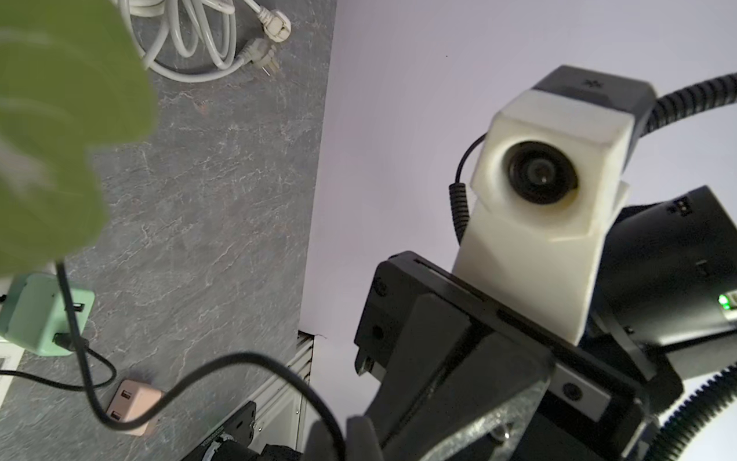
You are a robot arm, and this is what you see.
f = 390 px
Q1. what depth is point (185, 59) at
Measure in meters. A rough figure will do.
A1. 0.37 meters

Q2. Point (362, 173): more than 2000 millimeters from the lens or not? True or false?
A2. false

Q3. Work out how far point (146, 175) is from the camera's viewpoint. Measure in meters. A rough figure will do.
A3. 0.35 meters

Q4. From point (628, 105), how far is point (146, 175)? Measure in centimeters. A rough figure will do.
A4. 37 centimeters

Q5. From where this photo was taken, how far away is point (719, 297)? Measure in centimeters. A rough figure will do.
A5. 16 centimeters

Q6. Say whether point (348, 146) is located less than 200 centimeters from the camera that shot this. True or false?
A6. true

